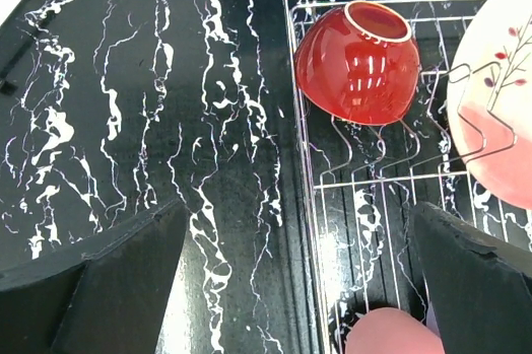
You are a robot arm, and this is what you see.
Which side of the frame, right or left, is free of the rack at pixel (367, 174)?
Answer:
left
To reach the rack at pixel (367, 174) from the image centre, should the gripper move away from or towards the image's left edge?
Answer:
away from
